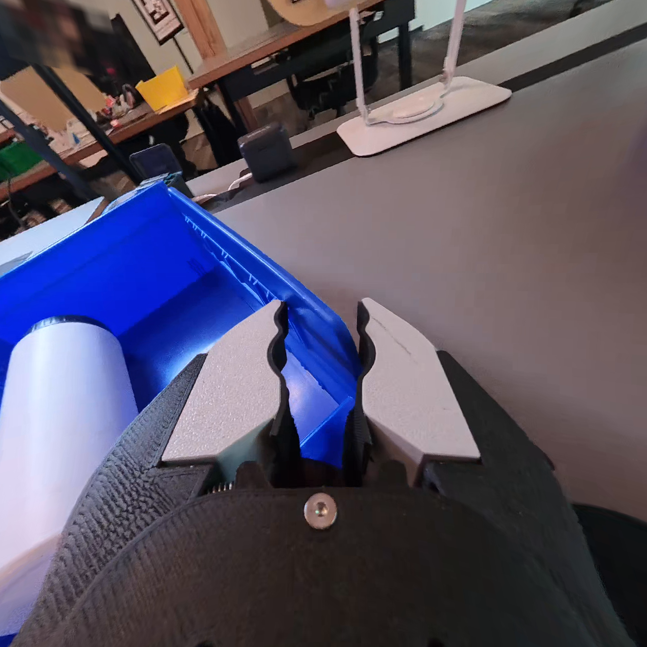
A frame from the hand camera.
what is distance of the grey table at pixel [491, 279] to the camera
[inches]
8.3

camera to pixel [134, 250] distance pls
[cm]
27.3

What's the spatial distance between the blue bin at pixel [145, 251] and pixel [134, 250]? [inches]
0.4

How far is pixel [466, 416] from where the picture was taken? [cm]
7.1

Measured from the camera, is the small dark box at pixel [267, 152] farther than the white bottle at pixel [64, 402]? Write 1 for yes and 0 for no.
1

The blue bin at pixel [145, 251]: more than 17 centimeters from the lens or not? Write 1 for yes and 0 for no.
1

